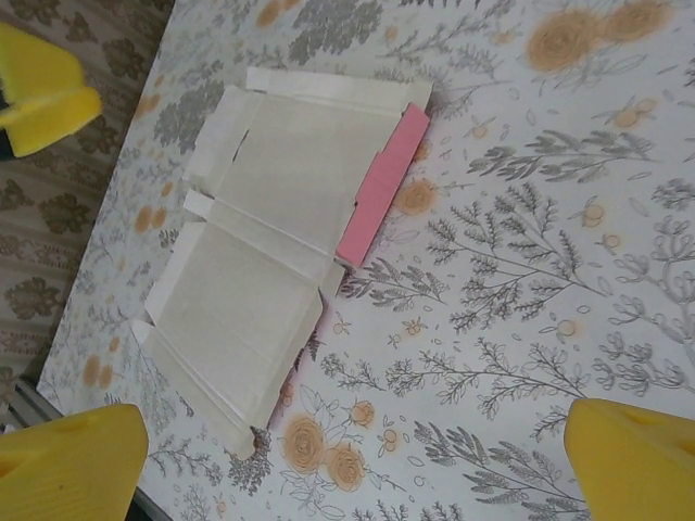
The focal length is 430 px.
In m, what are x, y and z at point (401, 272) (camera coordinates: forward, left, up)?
(0.309, -0.037, -0.009)

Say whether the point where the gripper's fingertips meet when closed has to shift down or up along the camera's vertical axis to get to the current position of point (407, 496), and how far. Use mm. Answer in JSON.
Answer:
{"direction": "down", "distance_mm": 112}

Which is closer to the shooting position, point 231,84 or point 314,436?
point 314,436

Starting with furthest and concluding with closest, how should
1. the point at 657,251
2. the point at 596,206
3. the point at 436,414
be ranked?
the point at 436,414, the point at 596,206, the point at 657,251

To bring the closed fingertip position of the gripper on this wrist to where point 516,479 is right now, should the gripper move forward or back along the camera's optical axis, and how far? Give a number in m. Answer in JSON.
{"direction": "forward", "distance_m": 0.138}

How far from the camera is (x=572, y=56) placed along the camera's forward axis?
0.911ft

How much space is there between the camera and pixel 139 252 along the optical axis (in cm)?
54.0

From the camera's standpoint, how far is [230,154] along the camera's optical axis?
0.478 metres

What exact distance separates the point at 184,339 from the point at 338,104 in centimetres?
27.8

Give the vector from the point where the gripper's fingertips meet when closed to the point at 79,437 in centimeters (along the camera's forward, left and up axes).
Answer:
(-1.9, 4.9, 0.4)

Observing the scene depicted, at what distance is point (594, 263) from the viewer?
0.238m

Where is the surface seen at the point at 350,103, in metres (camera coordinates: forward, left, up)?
(0.388, 0.000, 0.144)

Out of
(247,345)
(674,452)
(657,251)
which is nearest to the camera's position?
(674,452)

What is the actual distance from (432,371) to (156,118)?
1.825 ft

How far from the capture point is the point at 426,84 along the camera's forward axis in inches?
12.52

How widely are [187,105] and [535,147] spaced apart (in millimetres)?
472

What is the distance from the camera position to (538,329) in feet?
0.807

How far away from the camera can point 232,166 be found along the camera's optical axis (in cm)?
47.0

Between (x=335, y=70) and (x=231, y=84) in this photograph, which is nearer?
(x=335, y=70)

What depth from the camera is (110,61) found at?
2.301 feet

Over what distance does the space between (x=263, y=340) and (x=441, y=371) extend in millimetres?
166

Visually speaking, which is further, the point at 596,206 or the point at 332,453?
the point at 332,453

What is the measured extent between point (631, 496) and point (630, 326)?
0.175 metres

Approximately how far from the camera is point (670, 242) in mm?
220

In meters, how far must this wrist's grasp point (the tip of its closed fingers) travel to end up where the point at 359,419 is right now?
0.217

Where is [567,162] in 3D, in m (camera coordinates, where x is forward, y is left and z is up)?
(0.262, -0.135, 0.061)

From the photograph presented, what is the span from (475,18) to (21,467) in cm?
37.9
